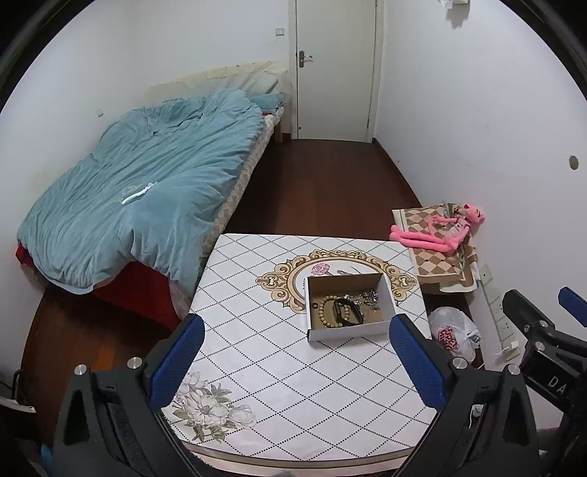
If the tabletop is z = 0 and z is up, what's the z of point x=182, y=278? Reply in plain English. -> Point x=182, y=278 is 39 millimeters above the tabletop.
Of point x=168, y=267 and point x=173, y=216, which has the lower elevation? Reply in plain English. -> The one that's lower is point x=168, y=267.
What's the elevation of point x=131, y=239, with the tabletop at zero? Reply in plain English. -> Relative to the tabletop, the height of point x=131, y=239 is 145 millimeters.
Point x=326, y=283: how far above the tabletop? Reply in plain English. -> Point x=326, y=283 is 41 millimeters above the tabletop.
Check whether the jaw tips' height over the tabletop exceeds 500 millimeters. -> no
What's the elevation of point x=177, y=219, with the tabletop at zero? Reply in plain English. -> Point x=177, y=219 is 135 millimeters above the tabletop.
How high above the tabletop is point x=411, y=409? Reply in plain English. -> Measured up from the tabletop, point x=411, y=409 is at 0 millimeters.
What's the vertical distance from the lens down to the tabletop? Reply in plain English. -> The lens's height over the tabletop is 459 millimeters.
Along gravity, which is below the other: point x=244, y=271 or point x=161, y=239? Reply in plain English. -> Of point x=244, y=271 and point x=161, y=239, point x=244, y=271 is lower.
